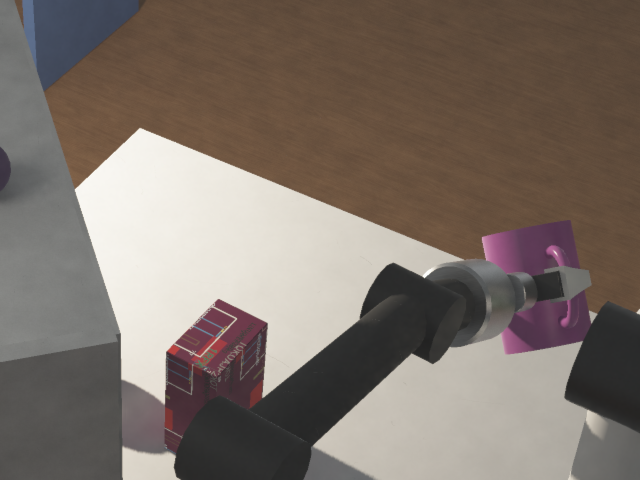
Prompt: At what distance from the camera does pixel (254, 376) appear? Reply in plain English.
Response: The estimated depth of pixel (254, 376) from the camera is 1.67 metres.

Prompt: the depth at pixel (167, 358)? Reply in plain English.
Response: Relative to the camera, pixel (167, 358) sits at a depth of 1.60 metres.

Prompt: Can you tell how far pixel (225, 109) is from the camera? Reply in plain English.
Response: The image puts pixel (225, 109) at a depth of 3.66 metres.

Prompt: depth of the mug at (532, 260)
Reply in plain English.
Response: Relative to the camera, the mug at (532, 260) sits at a depth of 1.40 metres.

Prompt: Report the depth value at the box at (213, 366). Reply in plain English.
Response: The image puts the box at (213, 366) at a depth of 1.59 metres.

